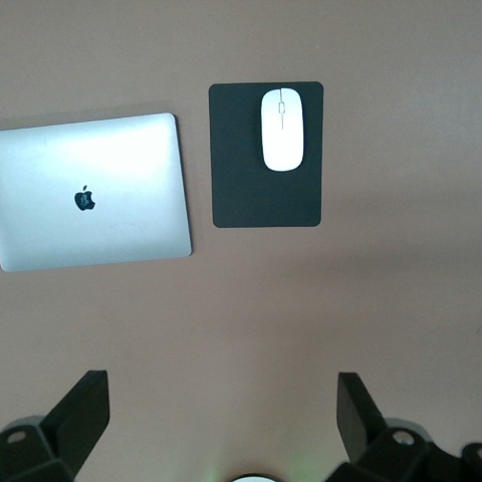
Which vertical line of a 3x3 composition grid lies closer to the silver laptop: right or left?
left

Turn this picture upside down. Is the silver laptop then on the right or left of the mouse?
right

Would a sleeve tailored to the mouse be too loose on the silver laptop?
no

